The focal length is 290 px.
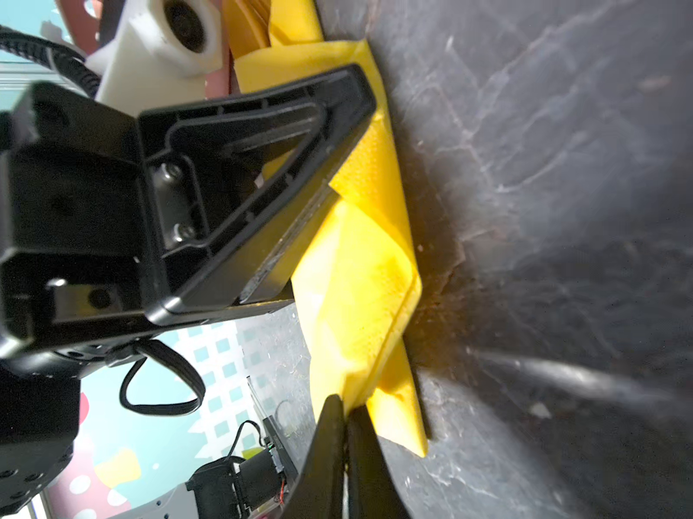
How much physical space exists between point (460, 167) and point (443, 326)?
44 mm

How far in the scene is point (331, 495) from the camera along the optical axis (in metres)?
0.063

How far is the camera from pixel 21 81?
572 millimetres

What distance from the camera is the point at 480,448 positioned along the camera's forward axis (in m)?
0.089

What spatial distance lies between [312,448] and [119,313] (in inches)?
2.63

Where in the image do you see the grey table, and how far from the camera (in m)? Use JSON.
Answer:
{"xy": [590, 225], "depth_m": 0.051}

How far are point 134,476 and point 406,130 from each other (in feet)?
2.865

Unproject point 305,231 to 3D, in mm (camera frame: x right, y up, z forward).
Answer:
(-14, 9, 98)

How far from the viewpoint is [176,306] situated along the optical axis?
84 mm

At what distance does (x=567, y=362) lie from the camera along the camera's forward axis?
6.1 centimetres

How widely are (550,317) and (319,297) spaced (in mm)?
72

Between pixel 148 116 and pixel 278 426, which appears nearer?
pixel 148 116

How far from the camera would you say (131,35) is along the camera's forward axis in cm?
10.9

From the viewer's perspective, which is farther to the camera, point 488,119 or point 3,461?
point 3,461

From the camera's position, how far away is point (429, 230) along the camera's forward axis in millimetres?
84

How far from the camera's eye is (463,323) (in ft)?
0.270

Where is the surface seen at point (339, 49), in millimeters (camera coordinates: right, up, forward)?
(-2, 61, 88)

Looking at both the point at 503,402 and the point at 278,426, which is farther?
the point at 278,426
